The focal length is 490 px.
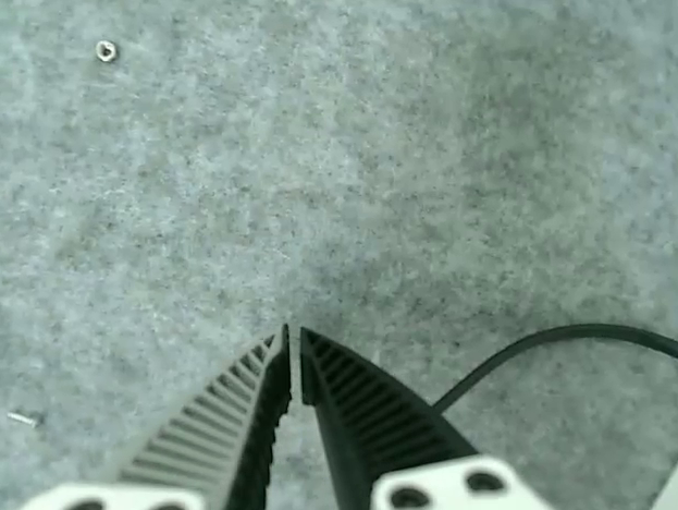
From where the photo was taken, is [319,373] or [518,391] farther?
[518,391]

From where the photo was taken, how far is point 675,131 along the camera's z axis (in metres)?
0.159

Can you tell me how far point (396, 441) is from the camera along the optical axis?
3.36 inches

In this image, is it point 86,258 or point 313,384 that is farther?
point 86,258

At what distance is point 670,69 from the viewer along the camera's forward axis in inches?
6.25

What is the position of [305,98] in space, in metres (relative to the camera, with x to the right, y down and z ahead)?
(-0.010, -0.046, 0.146)

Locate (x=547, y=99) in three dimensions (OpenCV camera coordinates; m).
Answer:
(0.066, -0.049, 0.155)

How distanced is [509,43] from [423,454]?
128mm

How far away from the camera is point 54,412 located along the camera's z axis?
0.459 feet

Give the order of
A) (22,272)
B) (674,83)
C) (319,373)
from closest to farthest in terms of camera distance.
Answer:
1. (319,373)
2. (22,272)
3. (674,83)

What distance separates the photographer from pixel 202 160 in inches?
5.65

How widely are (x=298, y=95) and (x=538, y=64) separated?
7.6cm

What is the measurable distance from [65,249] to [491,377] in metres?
0.131

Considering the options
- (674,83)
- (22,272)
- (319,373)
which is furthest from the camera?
(674,83)

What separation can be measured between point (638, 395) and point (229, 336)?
5.12 inches

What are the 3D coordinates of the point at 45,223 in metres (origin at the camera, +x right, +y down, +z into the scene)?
(-0.083, -0.009, 0.139)

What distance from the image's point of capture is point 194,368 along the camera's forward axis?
143 millimetres

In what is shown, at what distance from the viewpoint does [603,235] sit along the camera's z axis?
156mm

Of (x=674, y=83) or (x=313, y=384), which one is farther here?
(x=674, y=83)

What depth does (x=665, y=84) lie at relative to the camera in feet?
0.520

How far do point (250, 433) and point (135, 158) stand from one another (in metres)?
0.091

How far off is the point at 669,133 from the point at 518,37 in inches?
2.31

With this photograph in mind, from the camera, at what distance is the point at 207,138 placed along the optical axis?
144 millimetres
